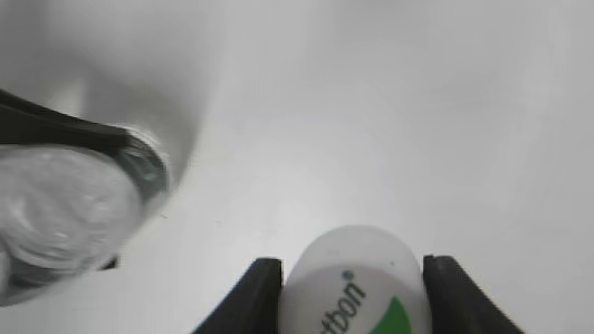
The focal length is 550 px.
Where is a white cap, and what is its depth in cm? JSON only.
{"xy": [353, 308], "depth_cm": 9.9}
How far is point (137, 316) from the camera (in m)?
0.315
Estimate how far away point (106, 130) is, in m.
0.234
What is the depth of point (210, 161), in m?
0.301
